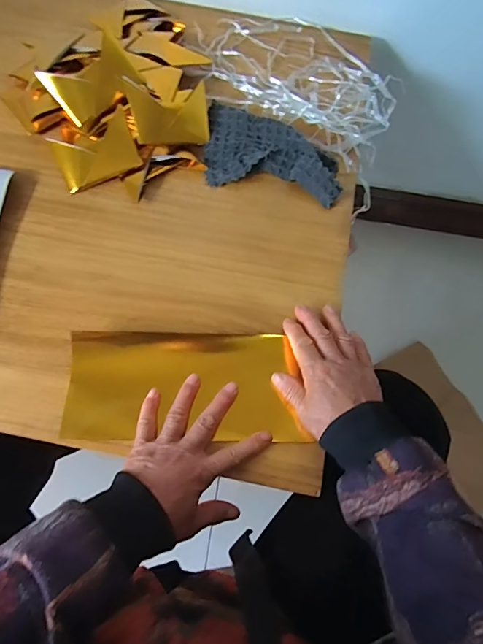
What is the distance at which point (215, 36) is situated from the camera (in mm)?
603

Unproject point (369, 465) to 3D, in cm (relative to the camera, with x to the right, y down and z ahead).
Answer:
(10.1, 11.3, 32.5)

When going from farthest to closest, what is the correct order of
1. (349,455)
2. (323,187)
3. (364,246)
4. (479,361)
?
1. (364,246)
2. (479,361)
3. (323,187)
4. (349,455)

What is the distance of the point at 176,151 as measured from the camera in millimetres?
519

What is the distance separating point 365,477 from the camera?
320 mm

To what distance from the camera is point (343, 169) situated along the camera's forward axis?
53.2 centimetres

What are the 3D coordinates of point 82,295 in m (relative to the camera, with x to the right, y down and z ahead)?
(-0.173, -0.029, 0.447)

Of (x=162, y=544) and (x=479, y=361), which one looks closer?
(x=162, y=544)

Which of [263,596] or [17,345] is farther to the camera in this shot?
[17,345]

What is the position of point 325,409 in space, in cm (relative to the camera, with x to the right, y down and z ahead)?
(7.4, 7.8, 36.5)

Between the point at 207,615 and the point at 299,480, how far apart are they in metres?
0.133

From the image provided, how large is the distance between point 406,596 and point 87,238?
45.2 cm

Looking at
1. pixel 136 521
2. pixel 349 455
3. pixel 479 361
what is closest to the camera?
pixel 136 521

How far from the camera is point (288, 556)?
427 mm

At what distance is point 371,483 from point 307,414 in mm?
84

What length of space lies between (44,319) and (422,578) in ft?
1.349

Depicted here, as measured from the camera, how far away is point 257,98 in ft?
1.836

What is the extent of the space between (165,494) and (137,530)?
36mm

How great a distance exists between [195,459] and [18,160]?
42.2 centimetres

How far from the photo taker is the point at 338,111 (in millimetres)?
546

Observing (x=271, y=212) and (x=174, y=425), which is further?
(x=271, y=212)

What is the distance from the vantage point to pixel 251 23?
2.053 feet

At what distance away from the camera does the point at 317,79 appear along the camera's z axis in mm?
587
